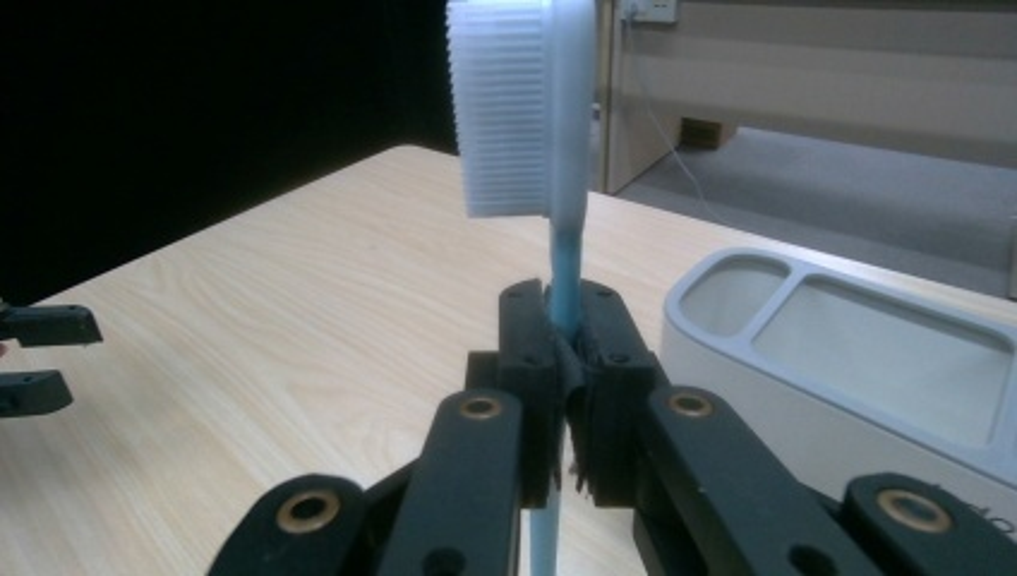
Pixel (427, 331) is 0.0 centimetres above the table.
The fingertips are 17.8 centimetres off the table.
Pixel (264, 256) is 0.0 centimetres above the table.
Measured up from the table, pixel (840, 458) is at 9.2 centimetres.
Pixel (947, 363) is 9.2 centimetres above the table.
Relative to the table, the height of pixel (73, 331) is 7.2 centimetres.
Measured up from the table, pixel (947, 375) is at 8.7 centimetres.
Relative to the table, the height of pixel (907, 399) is 6.8 centimetres.
